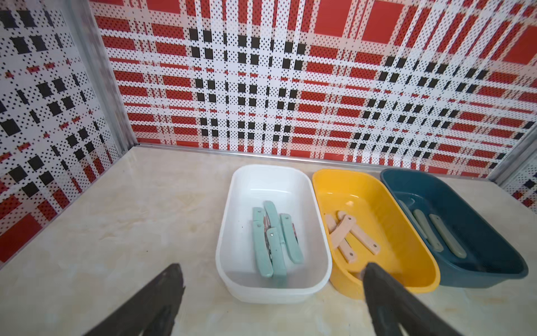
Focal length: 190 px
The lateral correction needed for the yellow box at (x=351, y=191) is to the right.
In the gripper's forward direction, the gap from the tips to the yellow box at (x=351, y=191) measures three hundred twenty-three millimetres.
